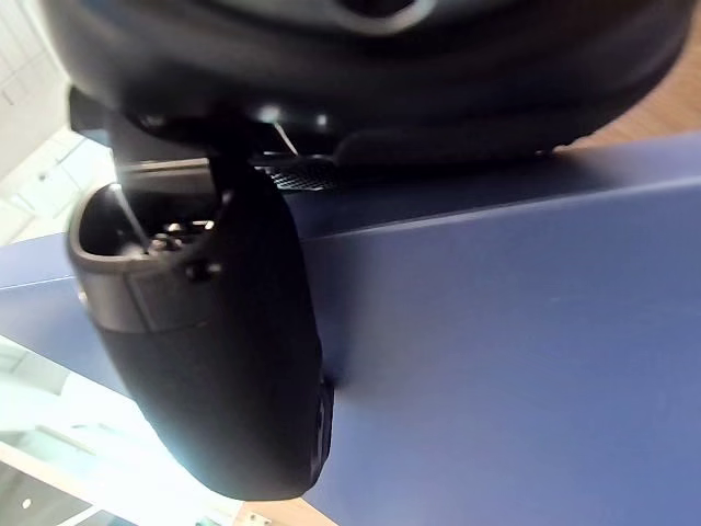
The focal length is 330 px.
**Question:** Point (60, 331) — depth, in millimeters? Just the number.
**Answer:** 131

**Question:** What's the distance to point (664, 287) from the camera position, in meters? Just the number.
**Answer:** 0.07

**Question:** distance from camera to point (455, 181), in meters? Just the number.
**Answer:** 0.07

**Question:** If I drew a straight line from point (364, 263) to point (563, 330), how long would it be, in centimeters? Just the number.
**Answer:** 5

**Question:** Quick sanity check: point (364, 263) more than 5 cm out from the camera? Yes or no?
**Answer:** Yes.

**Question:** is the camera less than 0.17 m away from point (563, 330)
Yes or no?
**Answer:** Yes.

